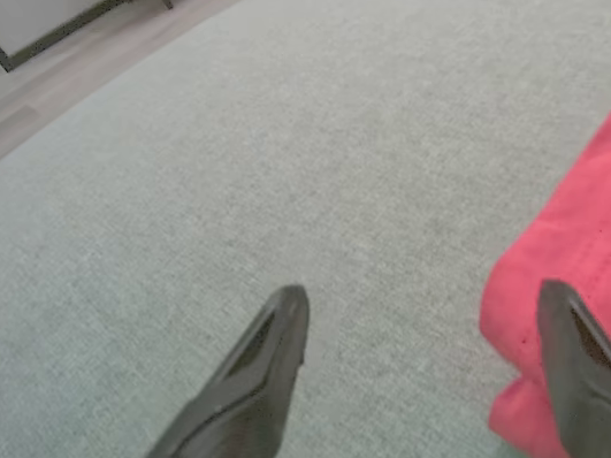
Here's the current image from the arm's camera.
[request] Which of these is closer to the viewer: pixel (x=59, y=30) or pixel (x=140, y=115)?
Options: pixel (x=59, y=30) | pixel (x=140, y=115)
[reply] pixel (x=140, y=115)
[request] what depth is pixel (x=238, y=206) at
Options: 560 mm | 265 mm
[reply] 265 mm
[request] How far from pixel (x=59, y=30) is pixel (x=113, y=418)?
Options: 2103 mm | 1083 mm
[reply] 2103 mm
[request] Pixel (x=113, y=418) or pixel (x=38, y=117): which one is nearer the camera?
Options: pixel (x=38, y=117) | pixel (x=113, y=418)
[reply] pixel (x=113, y=418)
[request] Need depth of pixel (x=70, y=60) from the camera.
Options: 1902 mm | 3466 mm
[reply] 1902 mm
[request] distance from camera to pixel (x=398, y=331)?
Options: 176 mm | 32 mm | 99 mm | 56 mm
[reply] 176 mm
[request] how far away is pixel (x=398, y=331) from pixel (x=38, y=117)
Options: 1002 mm | 1670 mm
[reply] 1670 mm
[request] Pixel (x=238, y=206) is how far from pixel (x=70, y=60)?
Options: 2668 mm | 1838 mm | 3871 mm | 1267 mm
[reply] 1838 mm
